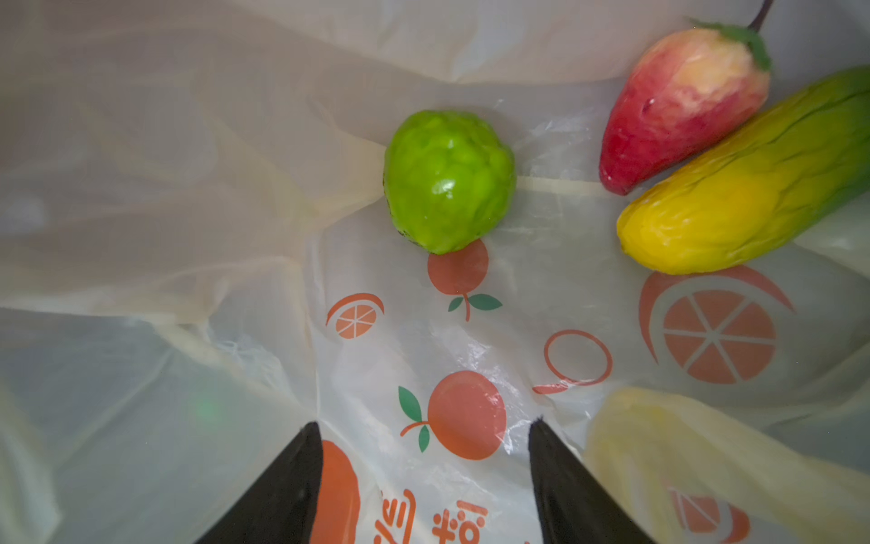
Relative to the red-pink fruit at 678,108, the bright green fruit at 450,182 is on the left in the image.
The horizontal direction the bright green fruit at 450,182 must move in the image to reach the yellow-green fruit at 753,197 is right.
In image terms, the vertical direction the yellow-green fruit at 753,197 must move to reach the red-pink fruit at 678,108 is up.
